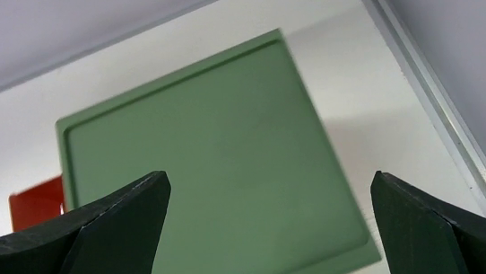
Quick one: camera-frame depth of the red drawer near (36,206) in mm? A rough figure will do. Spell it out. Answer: Three hundred eighty-six millimetres
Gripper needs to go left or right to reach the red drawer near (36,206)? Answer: Left
